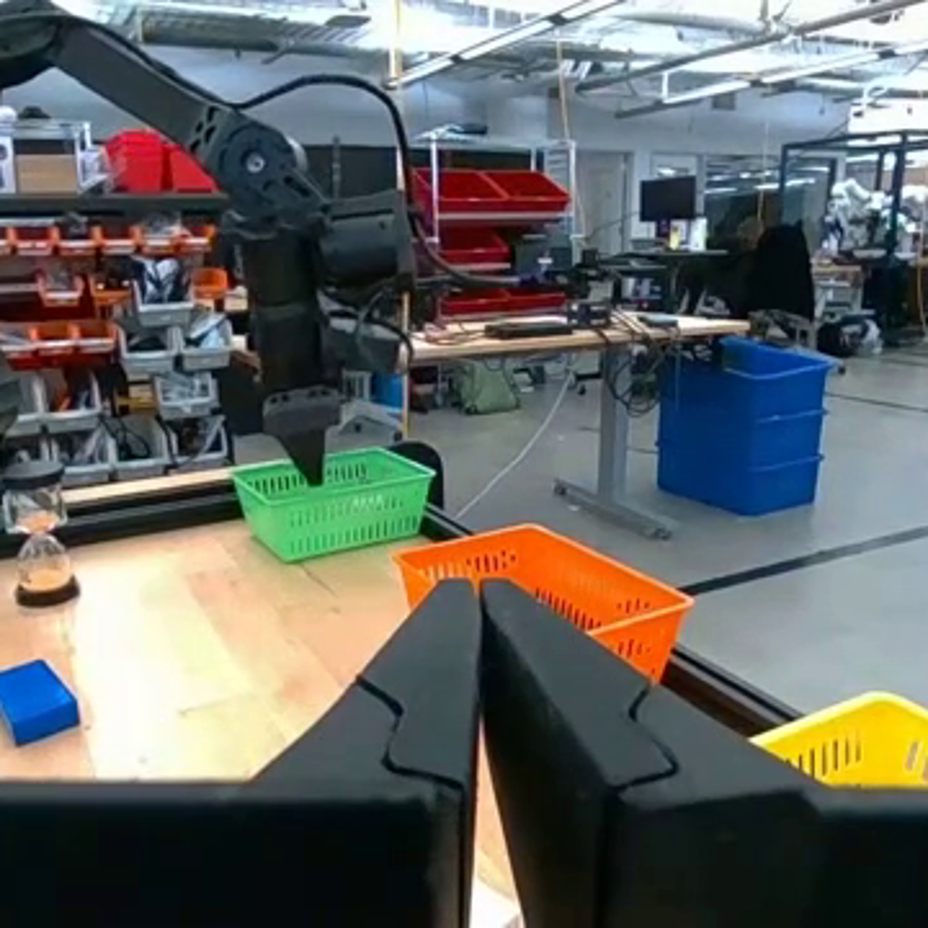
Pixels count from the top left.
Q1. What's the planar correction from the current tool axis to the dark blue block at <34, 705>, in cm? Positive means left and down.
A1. (20.5, 21.7)

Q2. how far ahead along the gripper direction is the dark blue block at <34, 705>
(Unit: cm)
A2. 28.1

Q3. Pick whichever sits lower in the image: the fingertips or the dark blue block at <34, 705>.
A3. the dark blue block at <34, 705>

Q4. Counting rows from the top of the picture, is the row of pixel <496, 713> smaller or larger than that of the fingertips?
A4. larger

